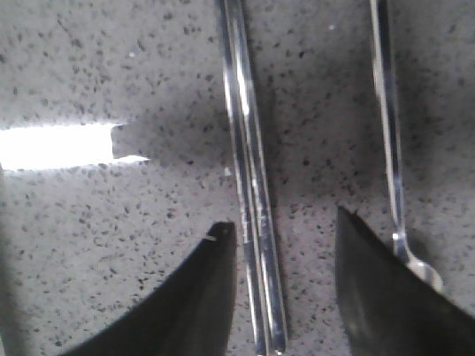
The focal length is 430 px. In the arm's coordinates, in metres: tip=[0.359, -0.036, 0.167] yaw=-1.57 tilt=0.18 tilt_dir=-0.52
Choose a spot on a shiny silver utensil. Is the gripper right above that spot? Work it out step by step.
Shiny silver utensil: pixel (264, 283)
Going straight down, the gripper lands at: (277, 189)
Error right in the image ≈ -0.006 m
Error up in the image ≈ -0.040 m
Image right, in the arm's axes = (cos(yaw), sin(yaw)) = (cos(-1.57), sin(-1.57)) = (0.001, -1.000)
Image up, in the arm's axes = (-sin(yaw), cos(yaw)) = (1.000, 0.001)
Move = error right * image right + error up * image up = -0.006 * (0.001, -1.000) + (-0.040) * (1.000, 0.001) = (-0.040, 0.006) m
Target = tip + move = (0.359, -0.036) + (-0.040, 0.006) = (0.319, -0.030) m
Length of the move = sqrt((-0.040)^2 + 0.006^2) = 0.040 m
Lined up (within 0.02 m)? 0.040 >= 0.02, so no
